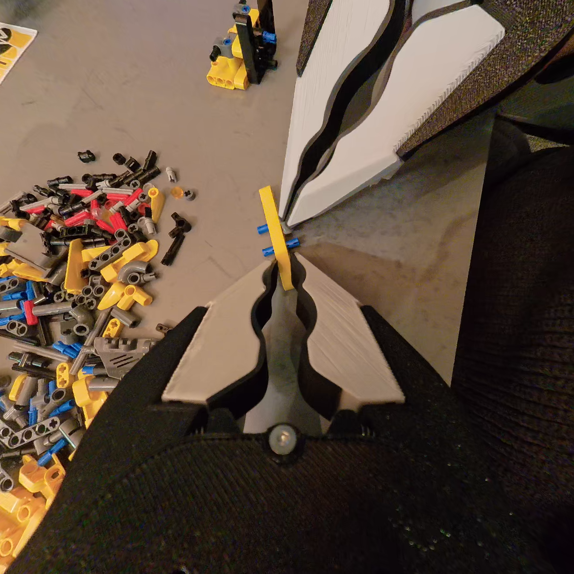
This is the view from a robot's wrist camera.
distance from camera to pixel [389, 183]: 6.3 in
viewer distance to the small yellow-and-black assembly at [242, 59]: 7.1 in
farther one between the printed sheet at [12, 46] and the flat yellow beam at [273, 229]: The printed sheet
distance between pixel [544, 57] and the printed sheet at [12, 46]: 15.3 in
the grey table at [140, 108] or pixel [375, 204] farther away: The grey table at [140, 108]
